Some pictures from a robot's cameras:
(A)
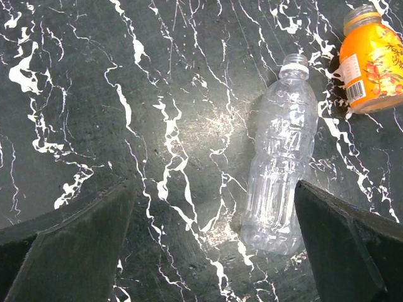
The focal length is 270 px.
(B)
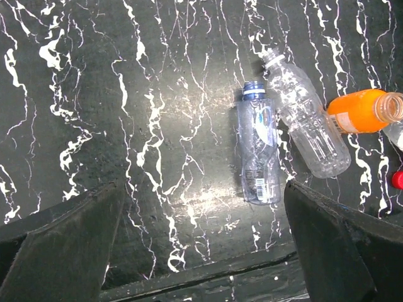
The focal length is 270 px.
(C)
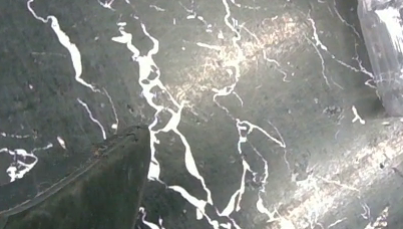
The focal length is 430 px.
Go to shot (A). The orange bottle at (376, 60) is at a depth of 27.6 cm.
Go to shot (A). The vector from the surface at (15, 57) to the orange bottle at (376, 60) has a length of 38.9 cm.
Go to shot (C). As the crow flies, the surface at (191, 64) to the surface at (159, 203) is 10.3 cm.
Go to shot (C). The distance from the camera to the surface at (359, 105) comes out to 32.8 cm.
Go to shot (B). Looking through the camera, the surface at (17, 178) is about 38.7 cm away.
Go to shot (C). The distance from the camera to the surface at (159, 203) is 32.5 cm.
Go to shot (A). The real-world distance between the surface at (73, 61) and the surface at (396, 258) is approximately 33.7 cm.
